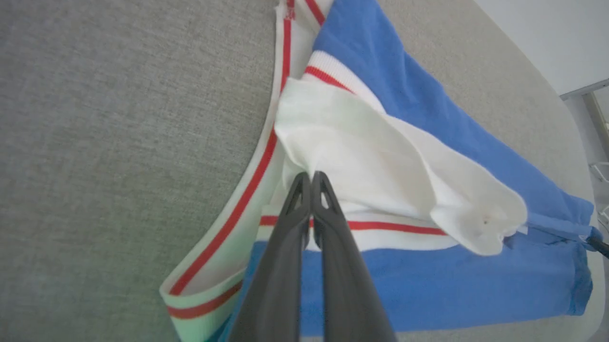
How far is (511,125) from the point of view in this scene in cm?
24.7

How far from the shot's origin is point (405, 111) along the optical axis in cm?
15.7

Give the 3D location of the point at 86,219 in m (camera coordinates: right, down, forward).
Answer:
(-0.084, 0.022, 0.086)

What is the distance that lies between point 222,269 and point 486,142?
0.766ft

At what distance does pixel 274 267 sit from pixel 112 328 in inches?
3.26

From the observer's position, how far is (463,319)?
0.174 m

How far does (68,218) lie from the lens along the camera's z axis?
84 mm

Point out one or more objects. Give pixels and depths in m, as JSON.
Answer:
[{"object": "garment", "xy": [428, 119], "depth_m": 0.166}]

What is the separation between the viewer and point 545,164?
0.274 m

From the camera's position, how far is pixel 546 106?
33.1 cm

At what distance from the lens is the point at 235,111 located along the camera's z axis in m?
0.116

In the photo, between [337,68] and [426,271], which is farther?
[426,271]

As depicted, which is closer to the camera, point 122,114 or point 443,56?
point 122,114

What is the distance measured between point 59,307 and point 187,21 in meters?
0.133

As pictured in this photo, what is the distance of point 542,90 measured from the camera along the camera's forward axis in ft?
1.109

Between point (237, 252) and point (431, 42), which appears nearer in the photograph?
point (237, 252)

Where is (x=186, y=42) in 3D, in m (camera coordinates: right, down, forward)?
(-0.056, -0.058, 0.111)

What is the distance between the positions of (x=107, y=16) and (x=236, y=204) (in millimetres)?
101
